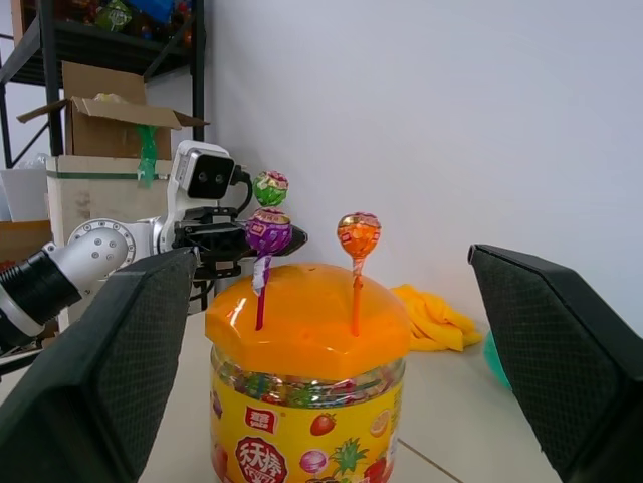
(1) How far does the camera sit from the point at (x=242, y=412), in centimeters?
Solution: approximately 24.5 cm
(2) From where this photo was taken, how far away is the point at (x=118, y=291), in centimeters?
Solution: approximately 6.9 cm
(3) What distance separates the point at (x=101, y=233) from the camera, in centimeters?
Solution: approximately 35.1 cm
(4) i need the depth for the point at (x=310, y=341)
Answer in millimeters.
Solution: approximately 232 mm
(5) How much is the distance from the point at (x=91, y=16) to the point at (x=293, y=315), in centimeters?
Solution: approximately 140.5 cm
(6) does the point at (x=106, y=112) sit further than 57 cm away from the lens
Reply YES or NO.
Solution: YES
